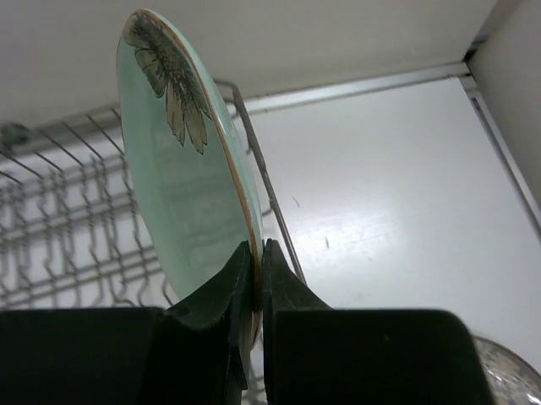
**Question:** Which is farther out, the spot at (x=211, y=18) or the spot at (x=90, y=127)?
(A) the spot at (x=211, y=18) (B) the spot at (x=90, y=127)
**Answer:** B

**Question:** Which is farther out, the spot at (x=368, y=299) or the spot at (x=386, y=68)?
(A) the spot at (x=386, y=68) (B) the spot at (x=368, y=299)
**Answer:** A

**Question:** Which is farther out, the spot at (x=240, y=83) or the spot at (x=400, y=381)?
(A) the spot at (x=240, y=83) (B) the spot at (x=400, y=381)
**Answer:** A

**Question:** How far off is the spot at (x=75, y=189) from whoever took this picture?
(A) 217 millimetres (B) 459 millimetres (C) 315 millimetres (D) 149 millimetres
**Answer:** B

